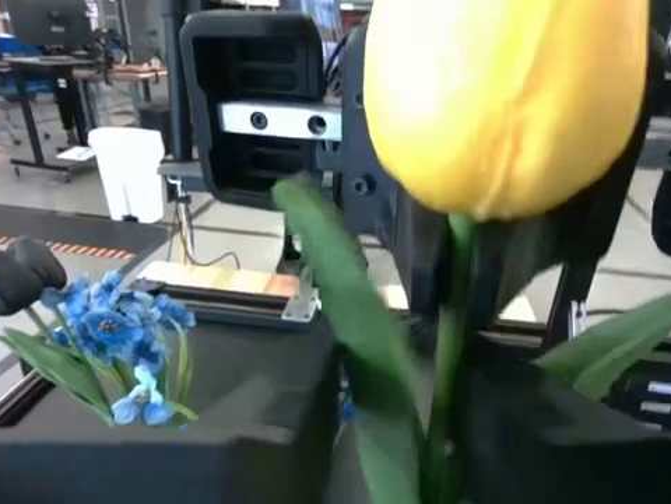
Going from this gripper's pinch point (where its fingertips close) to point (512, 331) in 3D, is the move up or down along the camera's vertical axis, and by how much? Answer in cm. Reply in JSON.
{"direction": "down", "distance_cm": 11.2}

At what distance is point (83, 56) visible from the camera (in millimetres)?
3816

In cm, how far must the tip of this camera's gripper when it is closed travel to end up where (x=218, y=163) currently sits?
8.7

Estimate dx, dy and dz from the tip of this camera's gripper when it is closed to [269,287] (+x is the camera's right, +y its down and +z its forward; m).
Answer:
(-0.136, 0.046, 0.734)

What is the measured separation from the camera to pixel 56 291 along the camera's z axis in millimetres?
328

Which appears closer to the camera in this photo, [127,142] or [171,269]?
[171,269]

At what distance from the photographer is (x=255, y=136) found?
0.524 feet

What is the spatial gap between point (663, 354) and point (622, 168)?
2.502ft

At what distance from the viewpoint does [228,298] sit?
0.807 meters

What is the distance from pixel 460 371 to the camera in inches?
3.35

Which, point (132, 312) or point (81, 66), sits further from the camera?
point (81, 66)

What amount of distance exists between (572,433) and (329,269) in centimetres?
5.0

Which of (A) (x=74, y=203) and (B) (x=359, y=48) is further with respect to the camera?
(A) (x=74, y=203)

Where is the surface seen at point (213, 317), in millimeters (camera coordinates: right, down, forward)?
(-206, 110, 769)

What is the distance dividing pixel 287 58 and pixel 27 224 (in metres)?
3.667

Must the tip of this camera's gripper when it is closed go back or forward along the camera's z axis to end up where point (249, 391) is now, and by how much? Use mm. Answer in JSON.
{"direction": "back", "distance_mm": 41}

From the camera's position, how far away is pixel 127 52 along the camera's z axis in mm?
4721

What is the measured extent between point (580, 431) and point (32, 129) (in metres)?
4.820

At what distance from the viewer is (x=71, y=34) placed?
3650 mm

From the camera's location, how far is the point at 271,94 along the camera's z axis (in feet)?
0.489

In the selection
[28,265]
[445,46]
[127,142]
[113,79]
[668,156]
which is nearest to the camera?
[445,46]

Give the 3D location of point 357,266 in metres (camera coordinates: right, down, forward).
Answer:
(0.004, 0.003, 0.088)

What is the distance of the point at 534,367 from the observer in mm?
76

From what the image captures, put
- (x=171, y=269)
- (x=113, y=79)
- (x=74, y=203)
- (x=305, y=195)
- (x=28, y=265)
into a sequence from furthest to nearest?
(x=113, y=79), (x=74, y=203), (x=171, y=269), (x=28, y=265), (x=305, y=195)

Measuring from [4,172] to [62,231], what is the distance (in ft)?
5.165

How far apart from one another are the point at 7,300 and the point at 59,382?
0.070 m

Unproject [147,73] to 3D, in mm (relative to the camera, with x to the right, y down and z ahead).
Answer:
(-1872, -1775, 4552)
